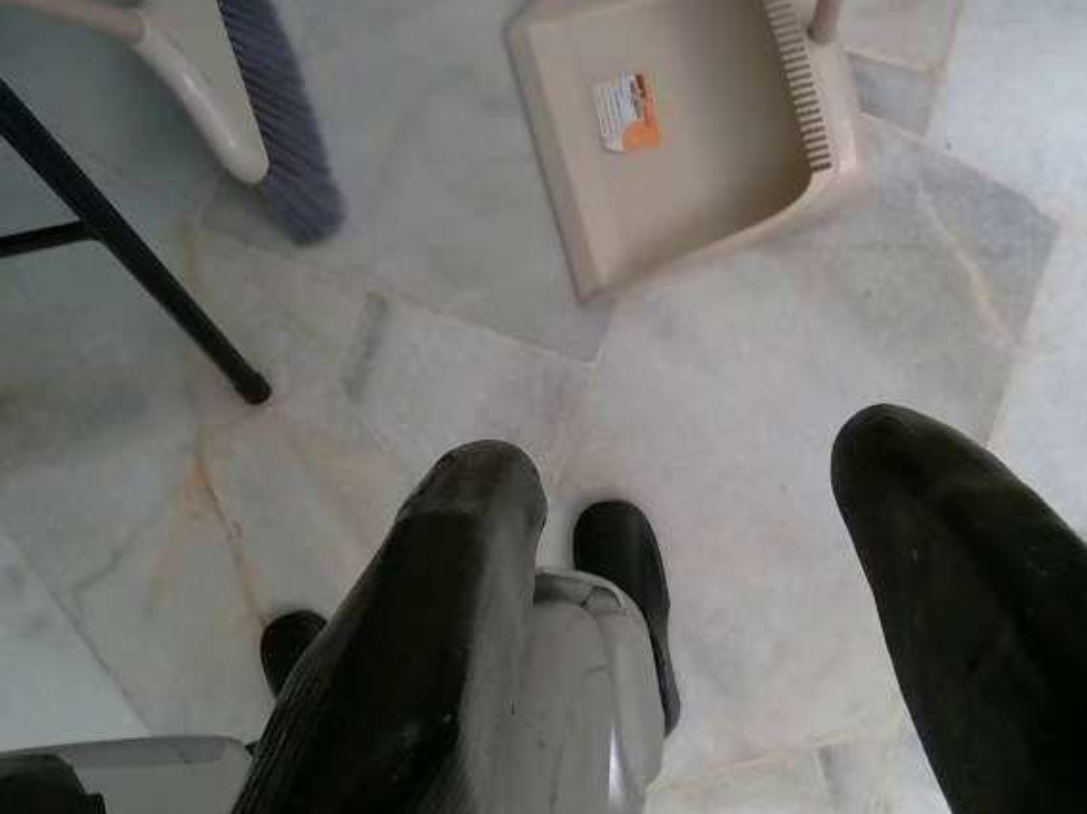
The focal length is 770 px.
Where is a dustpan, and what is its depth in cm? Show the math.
Location: (679, 138)
Edge pixels: (538, 155), (849, 66)
Apparent size = √((849 - 538)² + (155 - 66)²) = 323 px
Physical size ≈ 24.7 cm
Depth = focal length · physical size / apparent size = 770 · 24.7 / 323 = 58.9 cm
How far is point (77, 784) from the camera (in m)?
0.30
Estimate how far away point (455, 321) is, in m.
0.65
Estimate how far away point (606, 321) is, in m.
0.64
